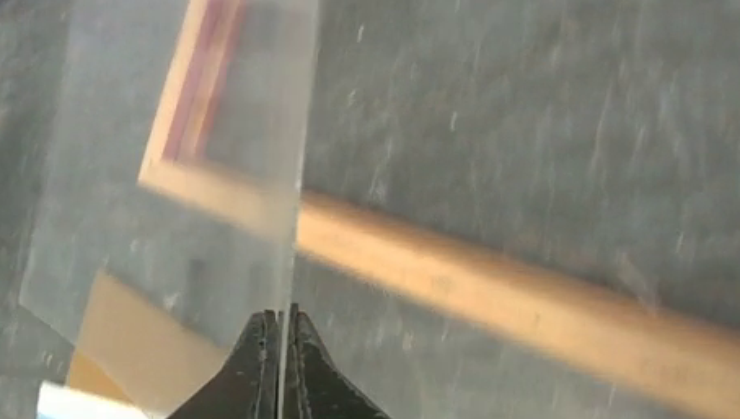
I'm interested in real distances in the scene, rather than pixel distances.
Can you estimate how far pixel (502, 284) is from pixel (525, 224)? around 26 mm
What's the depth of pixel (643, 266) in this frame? around 208 mm
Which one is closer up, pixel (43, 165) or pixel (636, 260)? pixel (636, 260)
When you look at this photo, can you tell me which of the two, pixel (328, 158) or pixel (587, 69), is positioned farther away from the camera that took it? pixel (328, 158)
